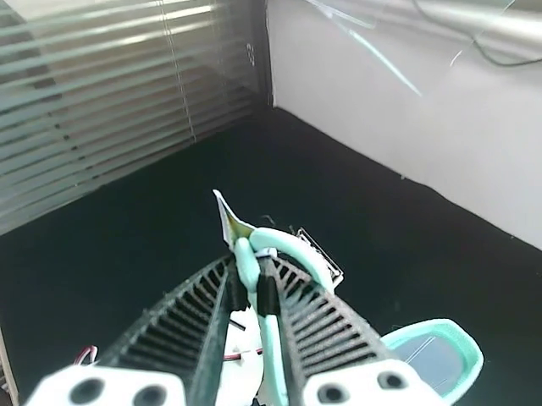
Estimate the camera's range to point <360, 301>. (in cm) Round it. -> Roughly 49cm
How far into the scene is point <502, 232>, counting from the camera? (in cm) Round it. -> Roughly 56cm
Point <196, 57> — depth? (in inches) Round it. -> Roughly 28in
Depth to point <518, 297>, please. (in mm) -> Roughly 473mm
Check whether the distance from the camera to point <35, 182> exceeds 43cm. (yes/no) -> Yes
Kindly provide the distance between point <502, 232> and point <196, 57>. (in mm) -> Roughly 579mm
